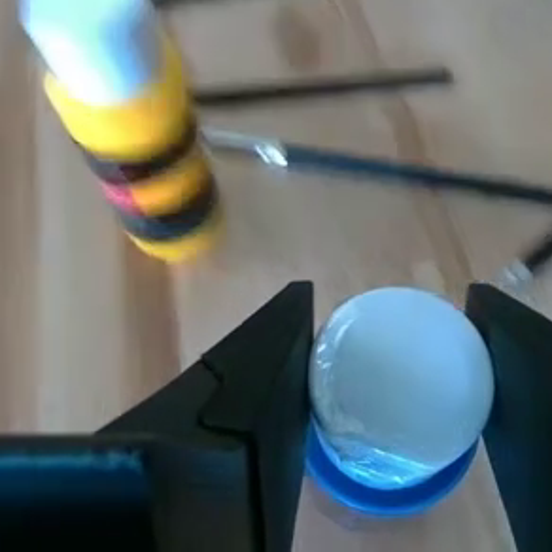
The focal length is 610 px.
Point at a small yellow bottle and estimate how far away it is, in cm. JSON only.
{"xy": [116, 87], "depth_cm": 13.8}
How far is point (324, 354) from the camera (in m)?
0.088
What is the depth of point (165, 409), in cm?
6.4
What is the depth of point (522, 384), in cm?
7.9
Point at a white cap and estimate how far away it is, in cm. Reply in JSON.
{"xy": [87, 12], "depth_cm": 12.6}
